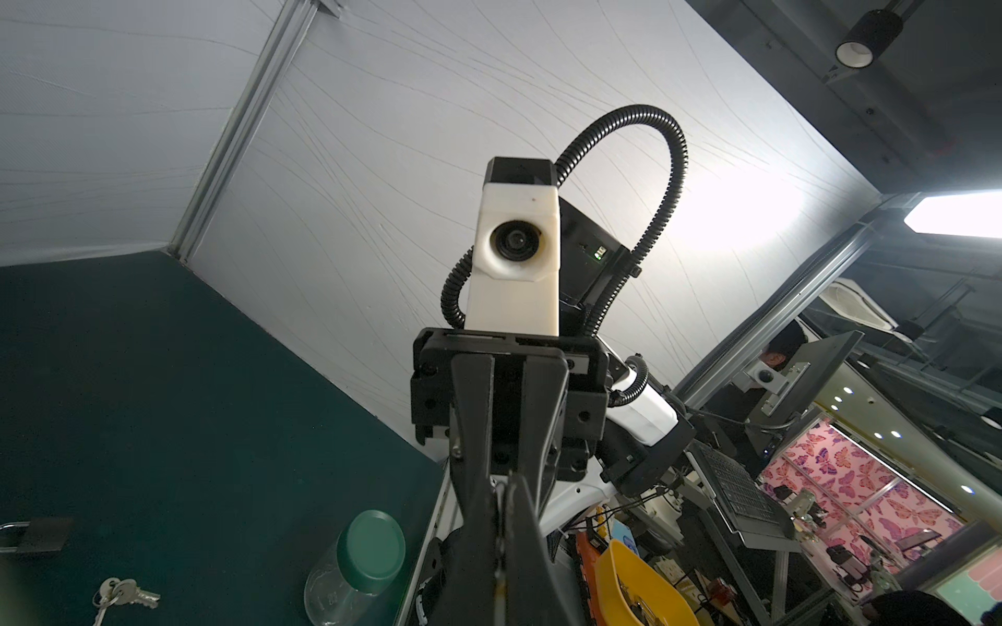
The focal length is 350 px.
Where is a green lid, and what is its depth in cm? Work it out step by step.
Position in the image: (370, 542)
Opposite edges: (346, 528), (396, 574)
Size in pixels = sqrt((396 - 346)^2 + (574 - 528)^2) = 68 px
Real size ≈ 7.8 cm
Depth = focal length * real size / size in pixels = 350 * 7.8 / 68 = 40.1 cm
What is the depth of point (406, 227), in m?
0.721
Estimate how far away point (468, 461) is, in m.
0.129
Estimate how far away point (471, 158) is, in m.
0.681
